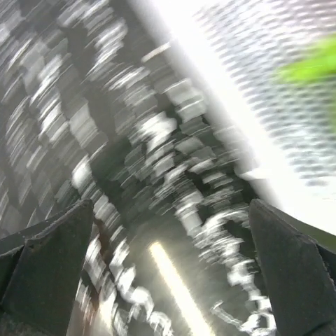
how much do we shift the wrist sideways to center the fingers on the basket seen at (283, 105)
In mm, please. Maybe 127 millimetres to the right.
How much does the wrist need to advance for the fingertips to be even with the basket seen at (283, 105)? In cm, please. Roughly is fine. 18 centimetres more.
